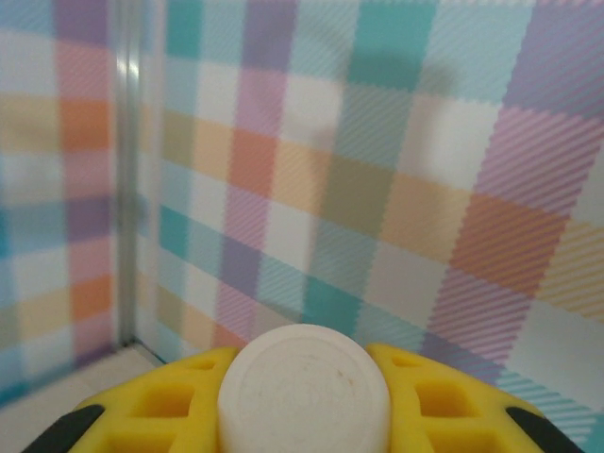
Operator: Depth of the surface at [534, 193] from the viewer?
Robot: It's 35.6 centimeters away.
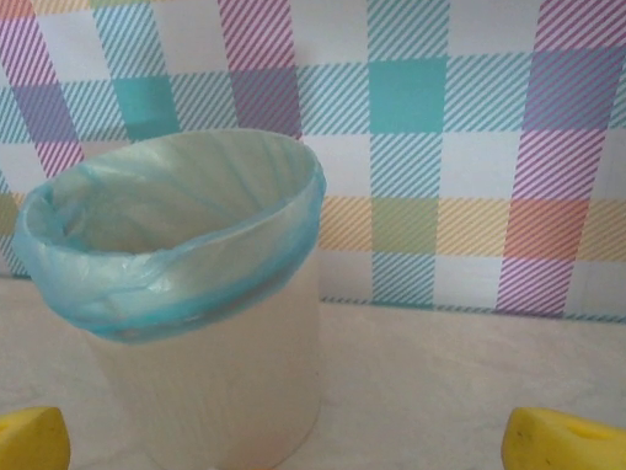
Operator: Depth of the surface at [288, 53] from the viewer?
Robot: It's 58.8 centimeters away.
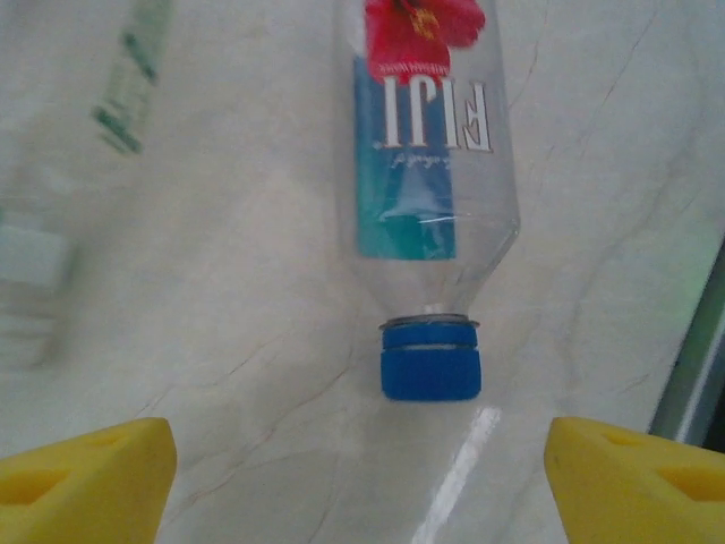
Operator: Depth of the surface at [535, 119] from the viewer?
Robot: It's 20.1 centimeters away.
